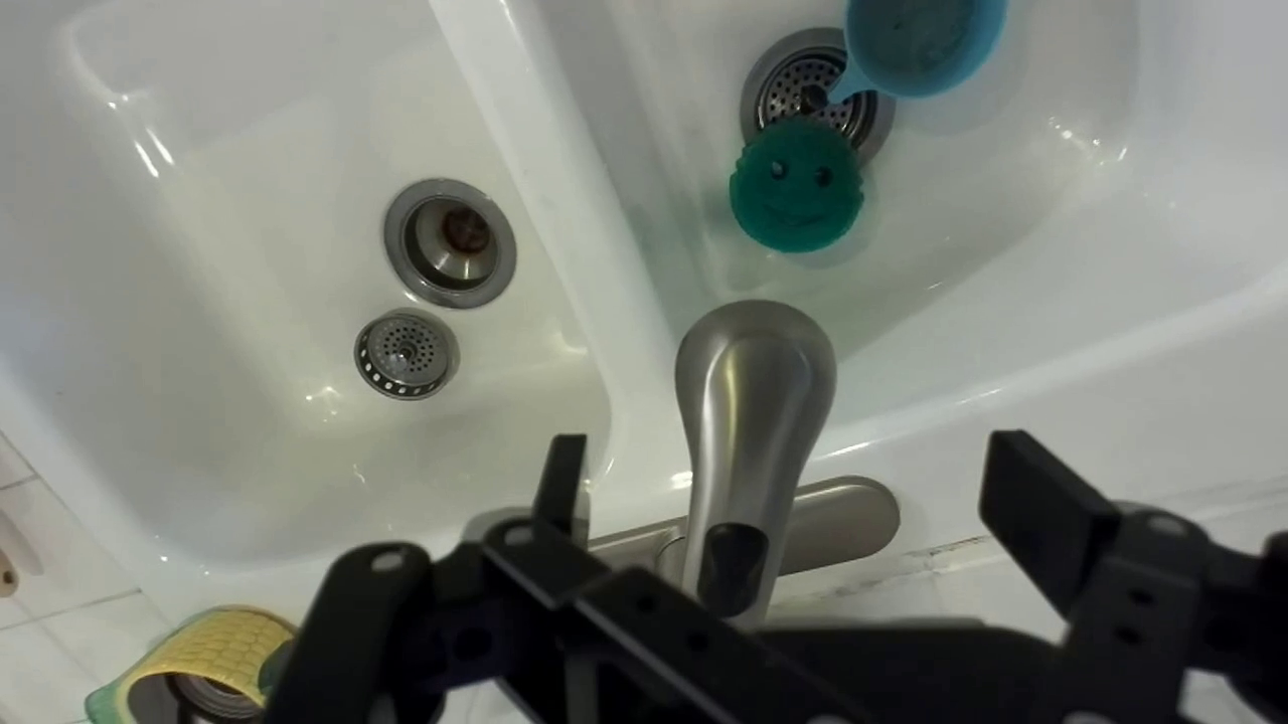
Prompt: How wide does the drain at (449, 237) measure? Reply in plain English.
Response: The breadth of the drain at (449, 237) is about 11.1 centimetres.

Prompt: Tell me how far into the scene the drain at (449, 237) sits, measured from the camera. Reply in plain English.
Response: The drain at (449, 237) appears at a camera distance of 62.8 centimetres.

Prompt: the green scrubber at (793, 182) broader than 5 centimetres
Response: Yes

